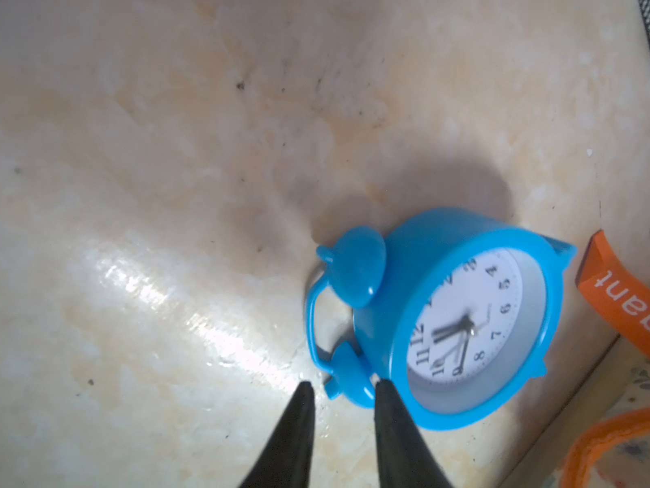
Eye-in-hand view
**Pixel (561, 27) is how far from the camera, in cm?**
15.0 cm

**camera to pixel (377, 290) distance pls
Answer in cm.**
12.7 cm

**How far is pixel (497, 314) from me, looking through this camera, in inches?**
5.7 in

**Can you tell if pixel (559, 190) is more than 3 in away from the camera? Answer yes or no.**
Yes

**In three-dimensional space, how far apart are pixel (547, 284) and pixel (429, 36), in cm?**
13.2 cm

